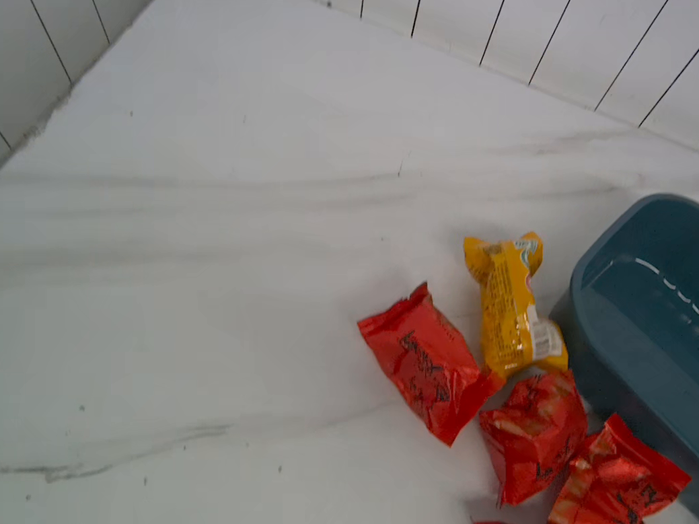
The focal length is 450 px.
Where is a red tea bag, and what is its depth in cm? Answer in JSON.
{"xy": [537, 430], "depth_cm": 25.5}
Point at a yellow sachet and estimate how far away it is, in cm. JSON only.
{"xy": [519, 335], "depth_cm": 28.4}
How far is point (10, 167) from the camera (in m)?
0.308
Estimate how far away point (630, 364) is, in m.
0.340
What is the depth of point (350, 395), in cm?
28.8
